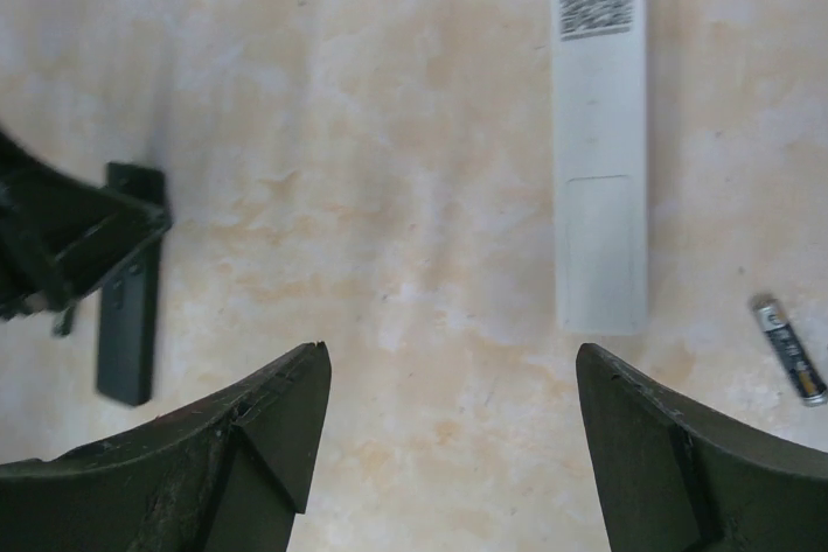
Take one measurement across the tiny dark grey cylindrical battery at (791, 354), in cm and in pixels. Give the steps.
True size: about 4.6 cm
Endpoints: (758, 295), (820, 404)
Apparent size = sqrt((820 - 758)^2 + (404 - 295)^2) = 125 px
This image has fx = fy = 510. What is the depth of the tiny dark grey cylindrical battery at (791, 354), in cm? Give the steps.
Distance = focal length * true size / apparent size = 510 * 4.6 / 125 = 18.8 cm
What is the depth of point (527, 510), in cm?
24.2
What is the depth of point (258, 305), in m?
0.286
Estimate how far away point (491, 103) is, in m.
0.227
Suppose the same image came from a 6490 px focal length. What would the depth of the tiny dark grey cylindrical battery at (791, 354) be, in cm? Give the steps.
Distance = focal length * true size / apparent size = 6490 * 4.6 / 125 = 238.8 cm
